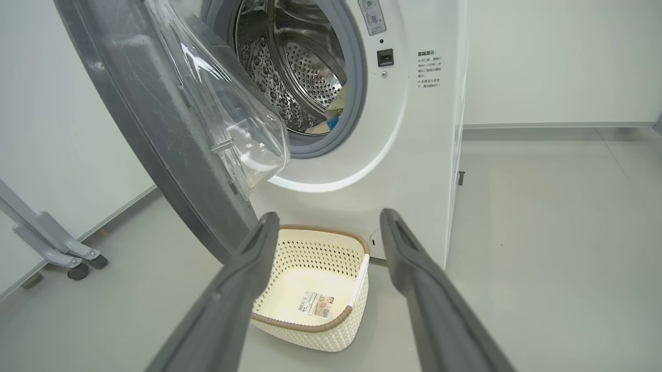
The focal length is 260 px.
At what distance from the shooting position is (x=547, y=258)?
54.0 centimetres

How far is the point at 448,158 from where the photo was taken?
0.384 metres

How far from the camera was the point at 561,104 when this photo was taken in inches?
30.64

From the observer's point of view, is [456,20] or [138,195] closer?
[456,20]

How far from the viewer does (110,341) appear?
2.051ft

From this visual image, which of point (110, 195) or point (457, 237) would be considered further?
point (110, 195)

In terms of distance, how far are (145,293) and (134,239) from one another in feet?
1.144

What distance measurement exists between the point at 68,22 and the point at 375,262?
2.073 ft

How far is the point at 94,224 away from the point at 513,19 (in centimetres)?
163.9

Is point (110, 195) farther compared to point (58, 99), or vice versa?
point (110, 195)

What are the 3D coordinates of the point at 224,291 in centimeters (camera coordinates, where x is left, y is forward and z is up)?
(2.8, 6.6, -2.8)

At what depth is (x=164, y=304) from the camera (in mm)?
688

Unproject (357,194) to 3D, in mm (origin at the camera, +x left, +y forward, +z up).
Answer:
(-55, 511, -19)

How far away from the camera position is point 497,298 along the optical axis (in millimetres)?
498

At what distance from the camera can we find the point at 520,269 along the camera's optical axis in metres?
0.537

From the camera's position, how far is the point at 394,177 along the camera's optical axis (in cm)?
44.8

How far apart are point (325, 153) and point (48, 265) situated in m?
1.296

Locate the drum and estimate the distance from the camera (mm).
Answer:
[305, 67], 735 mm
